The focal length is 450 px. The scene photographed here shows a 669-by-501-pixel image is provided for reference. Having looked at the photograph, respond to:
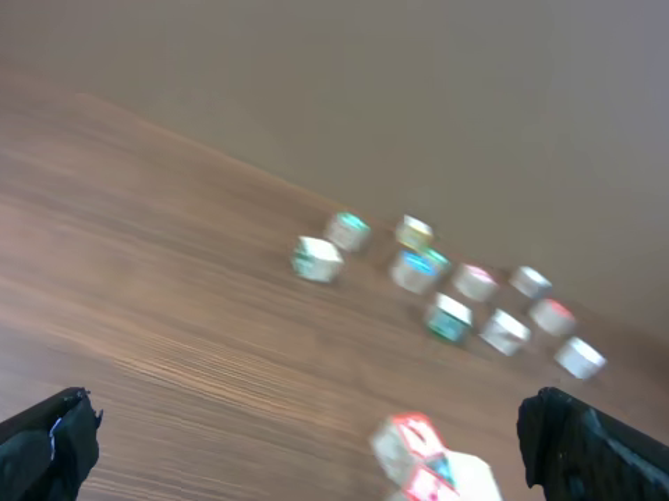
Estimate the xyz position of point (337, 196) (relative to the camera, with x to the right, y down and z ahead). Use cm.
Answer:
(0.4, -7.3, 61.6)

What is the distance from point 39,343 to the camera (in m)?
0.26

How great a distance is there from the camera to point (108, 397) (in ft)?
0.82

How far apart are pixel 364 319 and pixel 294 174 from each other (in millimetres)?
255

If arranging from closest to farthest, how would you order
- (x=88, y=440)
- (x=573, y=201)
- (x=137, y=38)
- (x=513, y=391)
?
(x=88, y=440)
(x=513, y=391)
(x=137, y=38)
(x=573, y=201)

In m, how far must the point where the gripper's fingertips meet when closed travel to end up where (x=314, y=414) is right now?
0.23

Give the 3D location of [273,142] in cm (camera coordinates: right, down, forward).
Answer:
(-7.8, -13.8, 57.8)

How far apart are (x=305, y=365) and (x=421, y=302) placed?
0.645 ft

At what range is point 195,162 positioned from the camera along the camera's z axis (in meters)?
0.53

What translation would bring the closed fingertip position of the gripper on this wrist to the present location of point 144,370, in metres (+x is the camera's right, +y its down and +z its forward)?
(-0.113, 0.041, 0.180)

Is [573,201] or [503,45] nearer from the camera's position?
[503,45]

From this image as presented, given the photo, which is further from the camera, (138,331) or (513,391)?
(513,391)

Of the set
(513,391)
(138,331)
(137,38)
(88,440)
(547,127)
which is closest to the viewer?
(88,440)

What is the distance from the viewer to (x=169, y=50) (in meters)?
0.52

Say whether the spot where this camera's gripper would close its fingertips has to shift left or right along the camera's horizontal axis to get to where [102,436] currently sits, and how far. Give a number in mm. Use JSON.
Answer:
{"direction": "left", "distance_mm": 118}

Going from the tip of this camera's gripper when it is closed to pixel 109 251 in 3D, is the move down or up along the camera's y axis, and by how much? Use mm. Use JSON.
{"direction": "up", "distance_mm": 33}

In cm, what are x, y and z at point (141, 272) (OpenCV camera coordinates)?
(-14.9, 1.7, 34.2)

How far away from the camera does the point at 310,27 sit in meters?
0.51

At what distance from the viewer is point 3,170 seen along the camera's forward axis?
364 millimetres

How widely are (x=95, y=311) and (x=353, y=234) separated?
0.29 metres

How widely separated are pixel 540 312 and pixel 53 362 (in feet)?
1.79

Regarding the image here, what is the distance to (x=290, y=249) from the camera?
1.527ft

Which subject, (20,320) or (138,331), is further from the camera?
(138,331)

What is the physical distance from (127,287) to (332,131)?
1.110 ft

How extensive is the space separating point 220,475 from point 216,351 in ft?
0.29

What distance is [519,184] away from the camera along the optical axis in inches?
23.83

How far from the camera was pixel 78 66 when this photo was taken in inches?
20.78
